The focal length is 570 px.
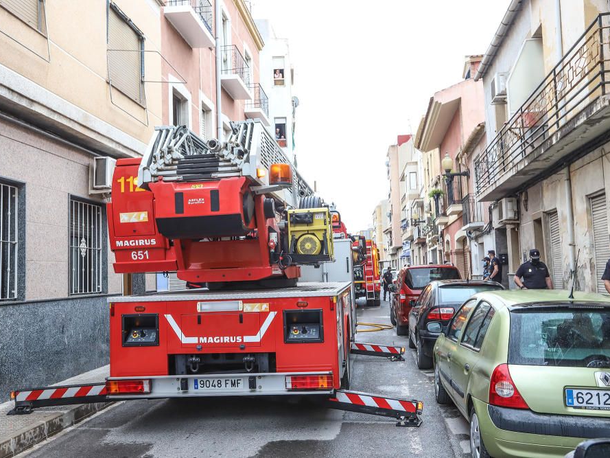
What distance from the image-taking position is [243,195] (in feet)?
20.2

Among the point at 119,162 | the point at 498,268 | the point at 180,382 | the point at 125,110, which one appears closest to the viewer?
the point at 180,382

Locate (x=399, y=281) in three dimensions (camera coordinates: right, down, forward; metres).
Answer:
(2.32, 1.28, 14.10)

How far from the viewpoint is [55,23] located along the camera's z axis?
913cm

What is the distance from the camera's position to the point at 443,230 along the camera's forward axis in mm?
33439

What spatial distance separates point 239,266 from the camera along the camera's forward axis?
691 cm

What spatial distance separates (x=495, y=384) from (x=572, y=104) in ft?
29.9

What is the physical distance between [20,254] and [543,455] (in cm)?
722

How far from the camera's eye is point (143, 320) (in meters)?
6.35

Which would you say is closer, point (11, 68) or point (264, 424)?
point (264, 424)

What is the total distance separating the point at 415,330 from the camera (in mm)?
10516

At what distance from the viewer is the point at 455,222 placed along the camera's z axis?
2901 centimetres

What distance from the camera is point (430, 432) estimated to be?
5916 mm

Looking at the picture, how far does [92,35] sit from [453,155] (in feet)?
69.1

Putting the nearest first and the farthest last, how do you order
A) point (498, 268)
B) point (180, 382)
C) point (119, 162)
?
point (180, 382) → point (119, 162) → point (498, 268)

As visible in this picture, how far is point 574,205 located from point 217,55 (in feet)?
31.5

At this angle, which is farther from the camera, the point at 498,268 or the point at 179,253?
the point at 498,268

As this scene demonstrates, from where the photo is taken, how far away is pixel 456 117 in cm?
2743

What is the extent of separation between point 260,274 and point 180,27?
32.3 feet

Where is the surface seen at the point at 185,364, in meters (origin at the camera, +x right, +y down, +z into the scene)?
(-1.31, 1.48, 6.29)

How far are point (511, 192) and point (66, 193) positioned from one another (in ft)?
41.1

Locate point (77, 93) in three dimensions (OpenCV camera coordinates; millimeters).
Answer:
(-3844, -2287, 9697)

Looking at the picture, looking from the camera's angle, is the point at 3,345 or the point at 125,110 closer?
the point at 3,345
